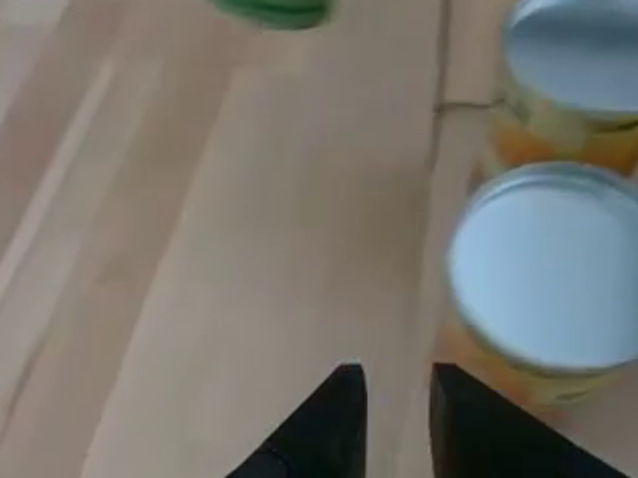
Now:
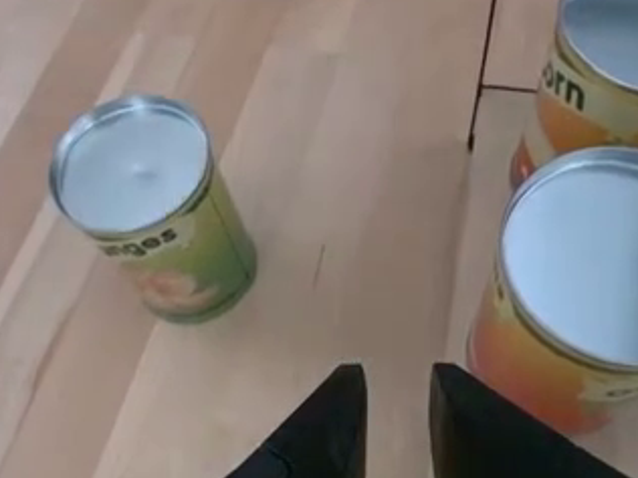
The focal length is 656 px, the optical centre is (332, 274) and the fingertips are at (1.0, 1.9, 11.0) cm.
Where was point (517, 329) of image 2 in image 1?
[465, 340]
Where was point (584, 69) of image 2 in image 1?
[528, 88]
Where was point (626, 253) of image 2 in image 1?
[568, 263]
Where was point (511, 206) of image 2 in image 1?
[460, 222]
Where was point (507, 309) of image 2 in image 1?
[457, 321]
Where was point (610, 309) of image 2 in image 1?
[556, 316]
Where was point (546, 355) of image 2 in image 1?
[494, 363]
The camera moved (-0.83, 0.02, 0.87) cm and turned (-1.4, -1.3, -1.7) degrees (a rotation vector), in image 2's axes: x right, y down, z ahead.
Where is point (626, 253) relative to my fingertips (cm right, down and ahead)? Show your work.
Match in image 1: (568, 263)
Lens distortion: small
Corrected for the turn = (568, 263) rotated by (1.4, 1.3, 1.7) degrees = (586, 254)
Disparity in x = 586 - 626 = -40 px
Pixels from centre = 586 - 332 = 254 px
Depth = (focal length × move right - pixels from centre × move ahead) / disparity = (656 × (-0.83) - 254 × 0.87) / (-40) = (-544.48 - 220.98) / (-40) = -765.46 / (-40) = 19.1 cm
Right of the camera = (x - centre x) × depth / focal length = (626 - 332) × 19.1 / 656 = 8.6 cm
Down from the camera = (y - centre y) × depth / focal length = (253 - 274) × 19.1 / 656 = -0.6 cm
From the fingertips = (right, down, depth) - fingertips = (8.6, -0.6, 19.1) - (1.0, 1.9, 11.0) = (7.6, -2.5, 8.1) cm
Would closing now pinch that exact spot? no
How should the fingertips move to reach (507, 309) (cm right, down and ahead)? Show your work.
Match in image 1: (457, 321)
Lens distortion: small
Corrected for the turn = (457, 321) rotated by (1.4, 1.3, 1.7) degrees = (471, 309)
Disparity in x = 471 - 507 = -36 px
Pixels from centre = 471 - 332 = 139 px
Depth = (focal length × move right - pixels from centre × move ahead) / disparity = (656 × (-0.83) - 139 × 0.87) / (-36) = (-544.48 - 120.93) / (-36) = -665.41 / (-36) = 18.5 cm
Right of the camera = (x - centre x) × depth / focal length = (507 - 332) × 18.5 / 656 = 4.9 cm
Down from the camera = (y - centre y) × depth / focal length = (309 - 274) × 18.5 / 656 = 1.0 cm
From the fingertips = (right, down, depth) - fingertips = (4.9, 1.0, 18.5) - (1.0, 1.9, 11.0) = (3.9, -0.9, 7.5) cm
Would closing now pinch that exact spot? no
